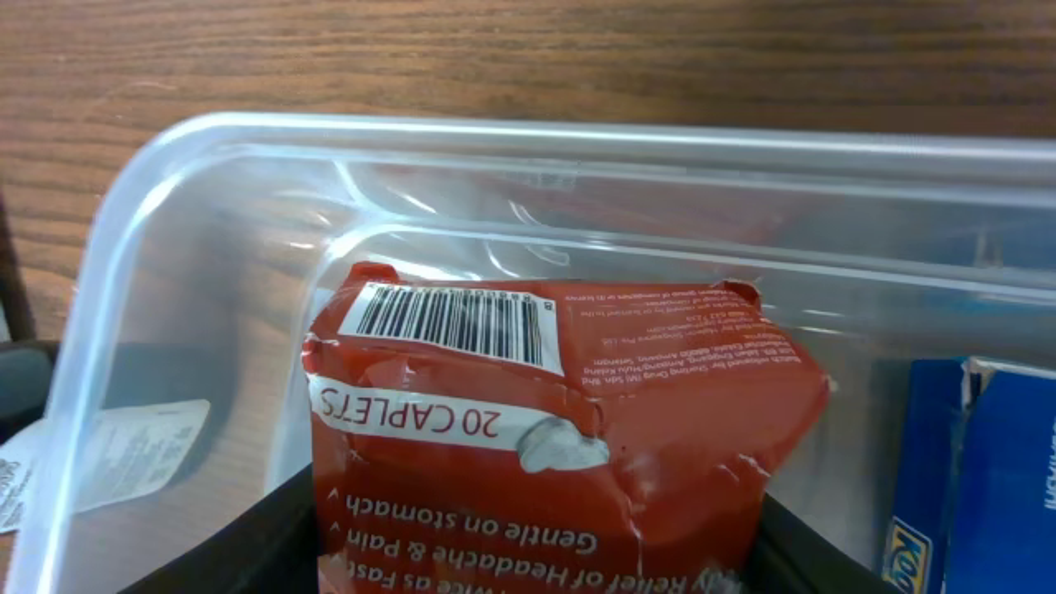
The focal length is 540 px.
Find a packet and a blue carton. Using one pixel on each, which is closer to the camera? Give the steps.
Packet: pixel (558, 421), depth ≈ 6.5 cm
Blue carton: pixel (974, 518), depth ≈ 9.2 cm
Depths: 6.5 < 9.2
Closer: packet
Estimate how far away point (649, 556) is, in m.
0.06
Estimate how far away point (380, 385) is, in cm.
6.7
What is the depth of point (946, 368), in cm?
10.2
